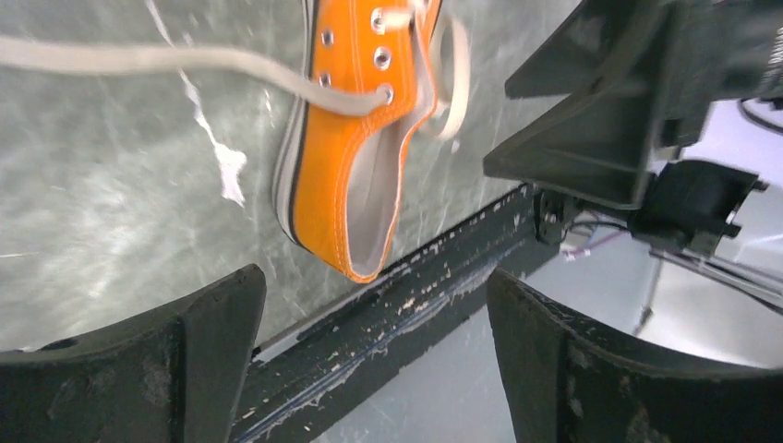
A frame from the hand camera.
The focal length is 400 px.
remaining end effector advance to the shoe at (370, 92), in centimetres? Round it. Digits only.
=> 9
